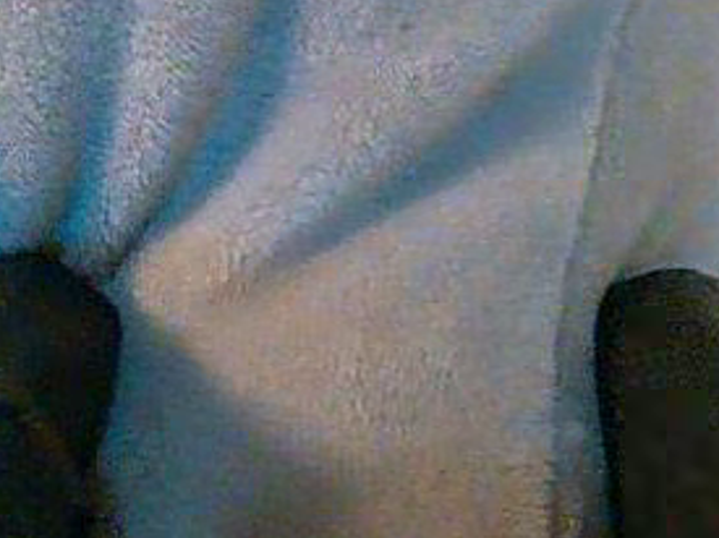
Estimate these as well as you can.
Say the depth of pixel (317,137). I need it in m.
~0.09 meters

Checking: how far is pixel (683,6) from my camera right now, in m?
~0.10 meters

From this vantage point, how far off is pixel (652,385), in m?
~0.09 meters

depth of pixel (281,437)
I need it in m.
~0.09 meters

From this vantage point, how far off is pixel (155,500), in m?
~0.09 meters

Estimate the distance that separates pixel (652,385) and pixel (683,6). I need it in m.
~0.04 meters

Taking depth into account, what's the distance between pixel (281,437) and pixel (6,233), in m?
~0.03 meters

